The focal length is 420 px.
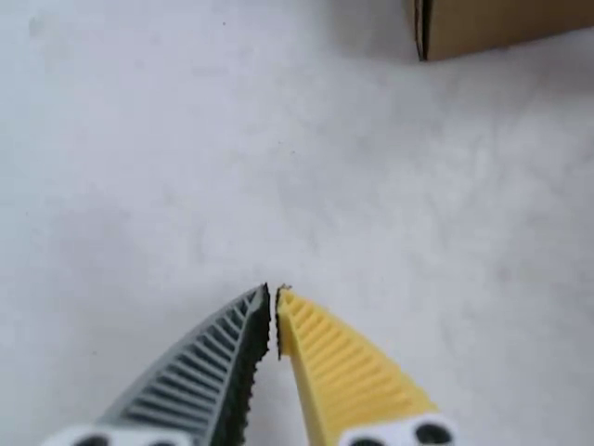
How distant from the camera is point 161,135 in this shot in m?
0.19

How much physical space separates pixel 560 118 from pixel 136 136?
17.1 cm

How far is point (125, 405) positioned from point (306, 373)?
0.04 m

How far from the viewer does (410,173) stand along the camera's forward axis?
0.16 meters

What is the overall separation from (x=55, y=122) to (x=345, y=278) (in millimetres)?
161

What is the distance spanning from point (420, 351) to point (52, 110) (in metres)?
0.20

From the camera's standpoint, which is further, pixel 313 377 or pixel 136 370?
pixel 136 370

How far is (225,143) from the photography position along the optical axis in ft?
0.58

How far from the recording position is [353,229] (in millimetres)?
156

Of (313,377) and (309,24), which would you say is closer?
(313,377)

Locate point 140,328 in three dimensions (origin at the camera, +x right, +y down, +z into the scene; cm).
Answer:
(-6.2, 4.0, 16.5)

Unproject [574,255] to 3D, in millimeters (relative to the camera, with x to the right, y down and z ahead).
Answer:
(90, 10, 137)

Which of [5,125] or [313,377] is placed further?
[5,125]

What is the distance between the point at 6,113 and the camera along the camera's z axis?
21.3 cm

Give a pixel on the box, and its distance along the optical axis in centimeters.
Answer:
(483, 28), 15.3 centimeters

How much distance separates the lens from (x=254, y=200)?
0.549 ft

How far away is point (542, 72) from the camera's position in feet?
0.51

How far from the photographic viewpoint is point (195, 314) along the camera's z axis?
161 mm
